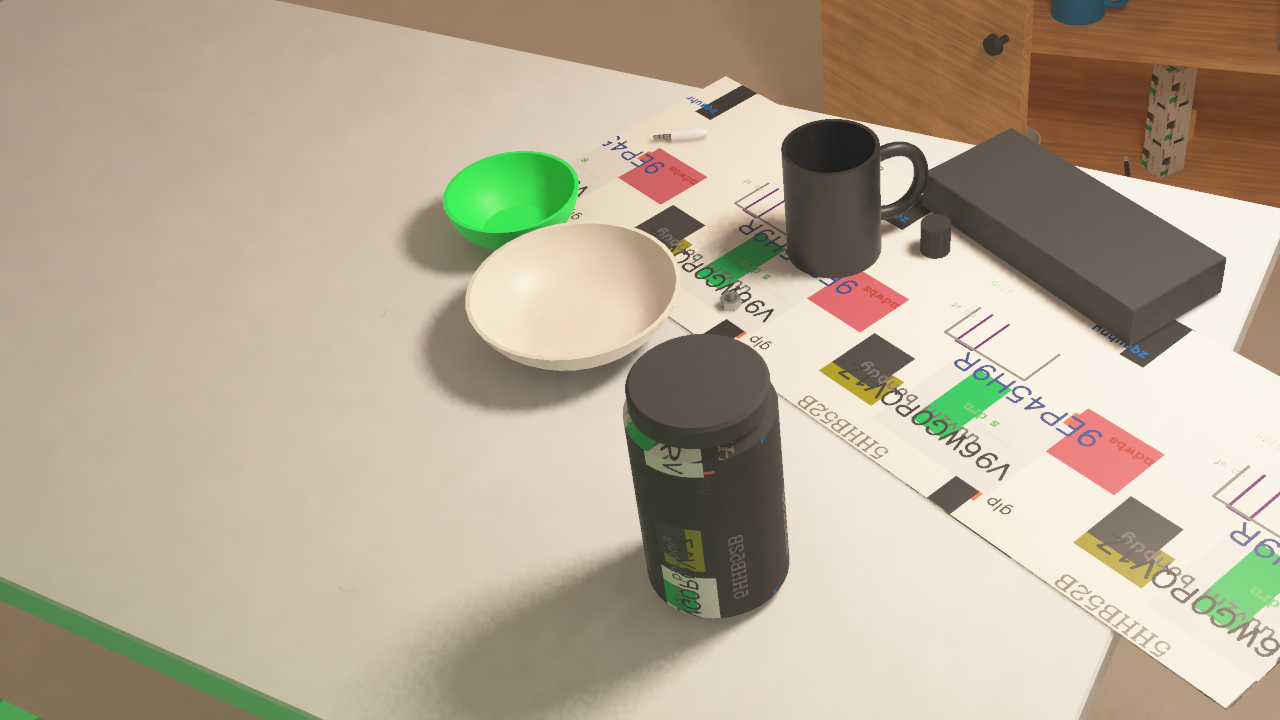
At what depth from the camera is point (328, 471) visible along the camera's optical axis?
40.80 inches

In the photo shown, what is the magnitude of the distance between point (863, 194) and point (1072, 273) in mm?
145

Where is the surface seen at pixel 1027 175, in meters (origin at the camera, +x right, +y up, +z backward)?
(0.270, 0.128, -1.134)

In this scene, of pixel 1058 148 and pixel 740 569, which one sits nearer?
pixel 740 569

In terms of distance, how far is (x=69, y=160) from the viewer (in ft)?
4.405

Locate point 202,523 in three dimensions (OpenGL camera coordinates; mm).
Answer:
(-272, -102, -1014)

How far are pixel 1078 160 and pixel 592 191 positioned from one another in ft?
4.935

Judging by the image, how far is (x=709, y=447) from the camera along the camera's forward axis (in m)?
0.822

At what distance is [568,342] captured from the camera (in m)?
1.095

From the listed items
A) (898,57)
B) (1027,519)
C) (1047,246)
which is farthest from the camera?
(898,57)

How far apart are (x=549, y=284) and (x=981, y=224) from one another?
0.301 meters

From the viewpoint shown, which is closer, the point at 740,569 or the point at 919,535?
the point at 740,569

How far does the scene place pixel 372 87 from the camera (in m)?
1.376

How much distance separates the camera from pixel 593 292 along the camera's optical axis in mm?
1132

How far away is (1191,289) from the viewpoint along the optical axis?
104.4 cm

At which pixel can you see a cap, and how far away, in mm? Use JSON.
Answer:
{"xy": [935, 236], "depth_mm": 1112}

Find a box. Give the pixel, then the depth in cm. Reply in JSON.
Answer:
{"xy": [1074, 235], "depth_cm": 108.0}

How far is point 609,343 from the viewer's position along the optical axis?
1090mm

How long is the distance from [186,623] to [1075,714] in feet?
1.654
